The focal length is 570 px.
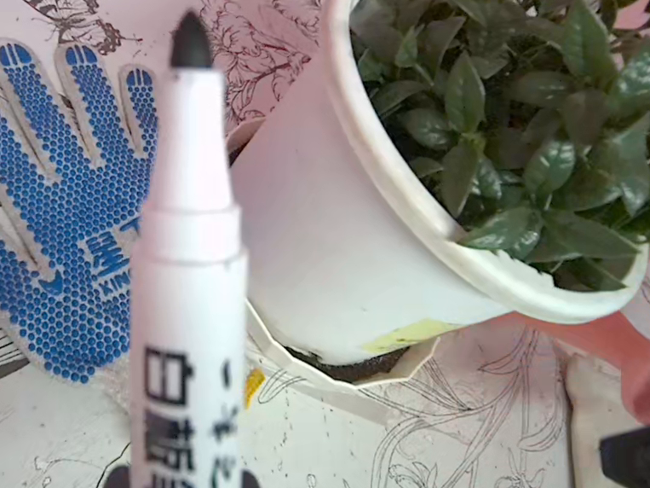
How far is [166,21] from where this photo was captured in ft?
1.212

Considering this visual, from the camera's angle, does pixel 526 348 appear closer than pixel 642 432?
No

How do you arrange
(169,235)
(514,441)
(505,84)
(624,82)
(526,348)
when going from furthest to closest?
(526,348) > (514,441) > (505,84) > (624,82) > (169,235)

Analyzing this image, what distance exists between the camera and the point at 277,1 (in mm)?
454

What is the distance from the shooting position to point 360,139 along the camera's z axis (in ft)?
0.679

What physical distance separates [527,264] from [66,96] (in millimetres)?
240

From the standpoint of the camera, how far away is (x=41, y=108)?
28.0 cm

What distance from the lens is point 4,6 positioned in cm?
29.5

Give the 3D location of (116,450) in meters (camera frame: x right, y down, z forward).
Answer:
(-0.093, 0.085, 0.248)

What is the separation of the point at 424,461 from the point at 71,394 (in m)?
0.201

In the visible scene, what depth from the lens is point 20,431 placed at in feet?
0.739

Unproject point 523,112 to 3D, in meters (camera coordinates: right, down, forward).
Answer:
(0.066, -0.045, 0.222)

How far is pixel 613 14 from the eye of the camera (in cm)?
23.4

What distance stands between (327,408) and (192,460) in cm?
27.3

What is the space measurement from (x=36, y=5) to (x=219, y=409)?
1.094 feet

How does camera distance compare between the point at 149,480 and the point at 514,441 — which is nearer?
the point at 149,480

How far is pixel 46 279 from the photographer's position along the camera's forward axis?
0.246 metres
